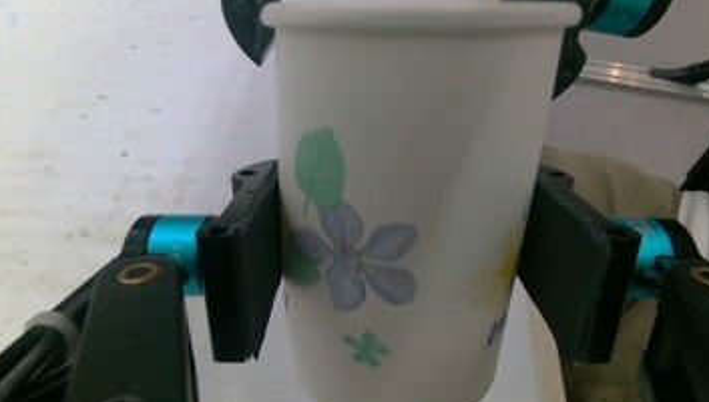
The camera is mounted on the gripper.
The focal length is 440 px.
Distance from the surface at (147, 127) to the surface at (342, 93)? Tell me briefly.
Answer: 7.8 inches
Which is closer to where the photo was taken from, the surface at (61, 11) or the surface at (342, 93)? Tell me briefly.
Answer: The surface at (342, 93) is closest.
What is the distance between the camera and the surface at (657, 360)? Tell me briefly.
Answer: Approximately 2.7 inches.
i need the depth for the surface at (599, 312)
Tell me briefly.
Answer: Around 2.8 inches.
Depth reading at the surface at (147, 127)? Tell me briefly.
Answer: That's 9.1 inches.
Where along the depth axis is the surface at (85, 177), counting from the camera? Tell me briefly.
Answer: Maybe 8.4 inches.
